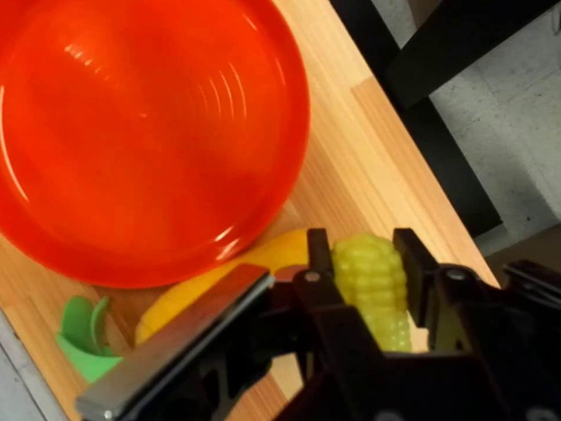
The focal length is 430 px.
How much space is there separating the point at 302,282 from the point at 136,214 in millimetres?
150

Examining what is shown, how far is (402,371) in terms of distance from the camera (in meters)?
0.086

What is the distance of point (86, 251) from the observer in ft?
0.789

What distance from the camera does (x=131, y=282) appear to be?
229 mm

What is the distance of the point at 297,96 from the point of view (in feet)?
0.773

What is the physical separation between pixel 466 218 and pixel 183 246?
2.344ft

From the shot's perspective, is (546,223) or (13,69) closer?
(13,69)

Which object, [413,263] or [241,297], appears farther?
[413,263]

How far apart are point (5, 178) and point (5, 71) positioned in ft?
0.190

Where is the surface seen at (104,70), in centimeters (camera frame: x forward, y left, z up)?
(24.4, 9.9, 7.9)

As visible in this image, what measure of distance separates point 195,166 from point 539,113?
2.750 ft

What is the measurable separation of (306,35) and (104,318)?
0.198 m

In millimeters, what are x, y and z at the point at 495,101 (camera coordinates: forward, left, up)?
(843, -429, 217)

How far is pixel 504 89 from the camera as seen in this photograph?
2.761 ft

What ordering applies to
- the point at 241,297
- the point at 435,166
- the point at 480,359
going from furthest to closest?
1. the point at 435,166
2. the point at 241,297
3. the point at 480,359

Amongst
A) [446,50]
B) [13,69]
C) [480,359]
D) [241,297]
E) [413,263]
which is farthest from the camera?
[446,50]

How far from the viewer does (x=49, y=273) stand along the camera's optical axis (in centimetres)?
24.8

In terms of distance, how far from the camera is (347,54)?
246 mm

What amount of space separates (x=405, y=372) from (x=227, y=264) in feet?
0.492

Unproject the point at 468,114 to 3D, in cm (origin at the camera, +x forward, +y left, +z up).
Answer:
(84.4, -37.5, 19.2)

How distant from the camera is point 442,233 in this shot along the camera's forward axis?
0.250m

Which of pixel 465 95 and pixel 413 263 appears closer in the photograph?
pixel 413 263

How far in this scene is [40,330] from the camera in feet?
0.816
